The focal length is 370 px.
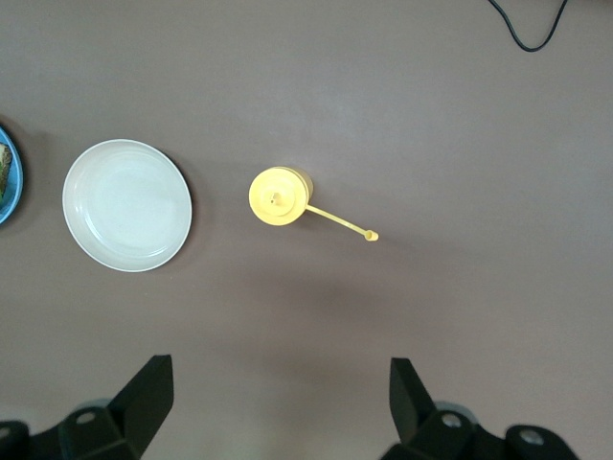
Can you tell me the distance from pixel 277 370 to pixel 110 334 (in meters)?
0.284

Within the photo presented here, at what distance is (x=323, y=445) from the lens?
0.623 m

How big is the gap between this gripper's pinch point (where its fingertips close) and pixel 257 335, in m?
0.452

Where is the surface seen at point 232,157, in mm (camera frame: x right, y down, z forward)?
(-114, -110, 553)

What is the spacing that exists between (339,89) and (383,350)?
1.321 feet

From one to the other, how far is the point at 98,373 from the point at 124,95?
45.9 centimetres

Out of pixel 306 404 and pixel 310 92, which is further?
pixel 306 404

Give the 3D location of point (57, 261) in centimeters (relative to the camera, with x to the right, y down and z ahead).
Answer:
(-40.7, 4.8, 59.6)

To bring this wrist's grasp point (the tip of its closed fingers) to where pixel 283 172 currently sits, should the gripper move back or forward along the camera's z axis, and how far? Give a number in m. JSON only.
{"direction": "forward", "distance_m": 0.224}

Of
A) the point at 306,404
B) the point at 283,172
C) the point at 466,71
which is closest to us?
the point at 283,172

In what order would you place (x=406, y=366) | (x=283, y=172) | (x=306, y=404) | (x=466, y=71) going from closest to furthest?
(x=406, y=366)
(x=283, y=172)
(x=466, y=71)
(x=306, y=404)

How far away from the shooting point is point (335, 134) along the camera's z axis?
538 millimetres

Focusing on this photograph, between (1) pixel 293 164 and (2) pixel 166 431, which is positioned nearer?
(1) pixel 293 164

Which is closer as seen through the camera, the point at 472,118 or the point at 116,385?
the point at 472,118

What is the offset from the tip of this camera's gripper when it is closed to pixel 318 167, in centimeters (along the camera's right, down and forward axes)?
(2.5, -15.5, 38.4)

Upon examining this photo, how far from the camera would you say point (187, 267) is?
1.921ft

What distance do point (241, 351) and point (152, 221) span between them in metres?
0.250

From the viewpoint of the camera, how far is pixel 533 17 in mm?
495

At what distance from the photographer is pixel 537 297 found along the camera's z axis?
0.559m

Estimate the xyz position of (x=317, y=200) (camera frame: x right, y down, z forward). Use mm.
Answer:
(13, -46, 556)

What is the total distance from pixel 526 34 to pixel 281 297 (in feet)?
1.675

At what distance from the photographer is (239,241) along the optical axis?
0.573m

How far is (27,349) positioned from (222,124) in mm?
511

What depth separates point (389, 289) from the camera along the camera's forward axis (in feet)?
1.873

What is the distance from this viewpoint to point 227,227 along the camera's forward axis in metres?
0.571

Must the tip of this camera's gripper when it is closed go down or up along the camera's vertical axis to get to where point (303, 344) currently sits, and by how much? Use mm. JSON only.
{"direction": "down", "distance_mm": 121}

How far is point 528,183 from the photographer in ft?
1.748
